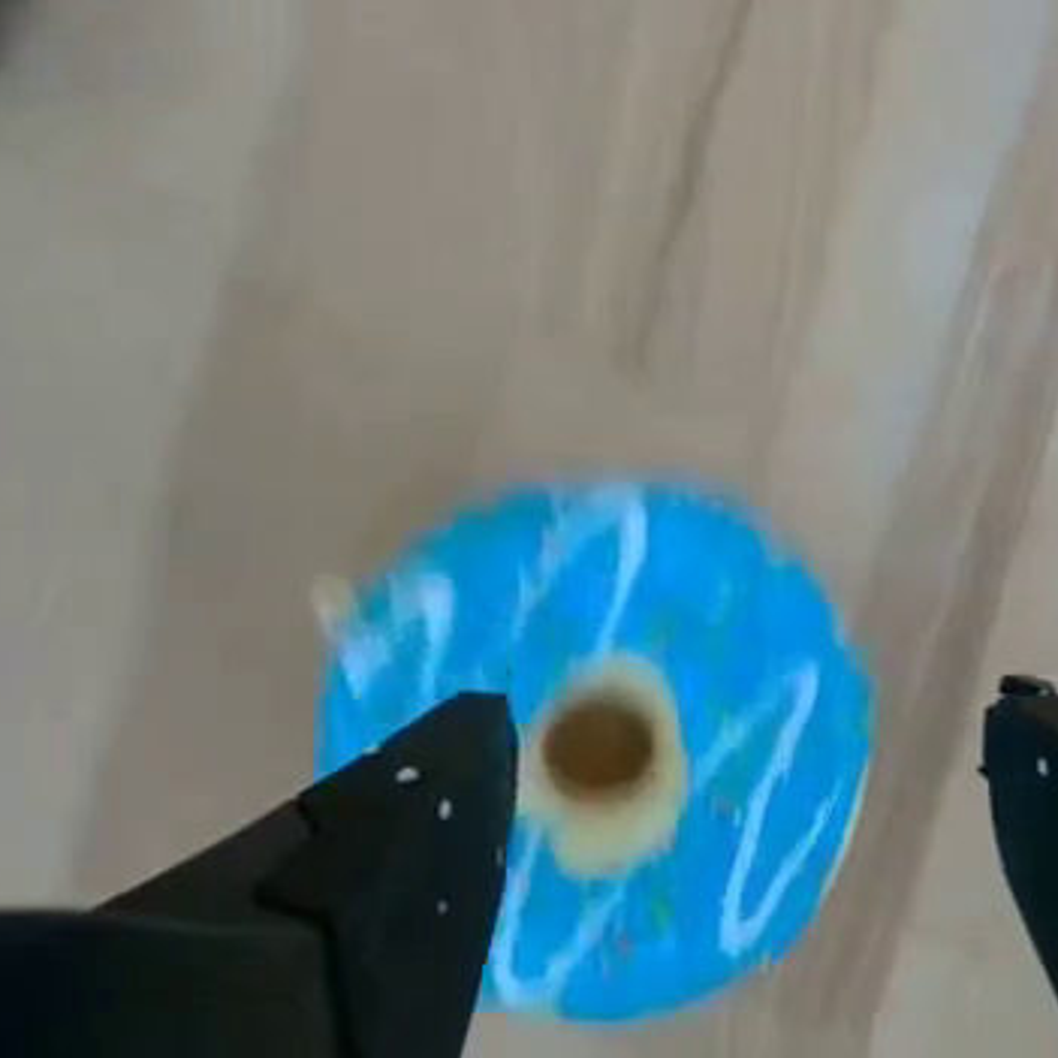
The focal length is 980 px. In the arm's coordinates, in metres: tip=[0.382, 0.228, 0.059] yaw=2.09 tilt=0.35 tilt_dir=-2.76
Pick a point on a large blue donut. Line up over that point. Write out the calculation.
Large blue donut: pixel (601, 749)
Going straight down, the gripper lands at: (720, 675)
Error right in the picture ~ -0.017 m
Error up in the picture ~ -0.012 m
Picture right, in the arm's axes = (cos(yaw), sin(yaw)) = (cos(2.09), sin(2.09)) = (-0.496, 0.868)
Picture up, in the arm's axes = (-sin(yaw), cos(yaw)) = (-0.868, -0.496)
Move = error right * picture right + error up * picture up = -0.017 * (-0.496, 0.868) + (-0.012) * (-0.868, -0.496) = (0.019, -0.009) m
Target = tip + move = (0.382, 0.228) + (0.019, -0.009) = (0.401, 0.219) m
Distance to move = sqrt(0.019**2 + (-0.009)**2) = 0.021 m
Lined up before moving (within 0.02 m)? 0.021 >= 0.02, so no
